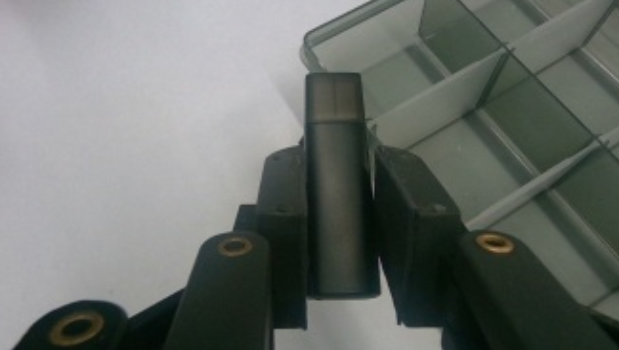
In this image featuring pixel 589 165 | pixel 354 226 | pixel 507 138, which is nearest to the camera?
pixel 354 226

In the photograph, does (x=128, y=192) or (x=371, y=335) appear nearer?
(x=371, y=335)

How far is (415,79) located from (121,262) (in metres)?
0.162

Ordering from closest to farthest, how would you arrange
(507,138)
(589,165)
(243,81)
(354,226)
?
1. (354,226)
2. (589,165)
3. (507,138)
4. (243,81)

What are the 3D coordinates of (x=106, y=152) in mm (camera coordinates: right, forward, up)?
(-100, 205, 11)

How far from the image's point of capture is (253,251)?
7.2 centimetres

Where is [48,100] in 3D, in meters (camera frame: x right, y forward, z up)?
(-0.138, 0.220, 0.039)

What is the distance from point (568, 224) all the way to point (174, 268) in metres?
0.168

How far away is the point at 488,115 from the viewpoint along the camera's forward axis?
0.192m

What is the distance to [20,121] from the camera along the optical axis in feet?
0.710

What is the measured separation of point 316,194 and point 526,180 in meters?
0.120

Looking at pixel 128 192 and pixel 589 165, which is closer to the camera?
pixel 589 165

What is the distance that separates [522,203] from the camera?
17.1 centimetres

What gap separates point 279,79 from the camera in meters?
0.213

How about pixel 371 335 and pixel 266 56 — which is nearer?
pixel 371 335

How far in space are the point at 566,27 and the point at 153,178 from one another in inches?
7.59

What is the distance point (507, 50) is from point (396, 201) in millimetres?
108

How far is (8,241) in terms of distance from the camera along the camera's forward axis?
0.191 meters

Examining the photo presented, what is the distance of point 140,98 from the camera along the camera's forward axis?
0.215 meters

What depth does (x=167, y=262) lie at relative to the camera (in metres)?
0.180

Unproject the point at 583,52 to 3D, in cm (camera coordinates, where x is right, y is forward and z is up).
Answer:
(13.3, 20.2, 5.9)

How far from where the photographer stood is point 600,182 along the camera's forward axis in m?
0.150
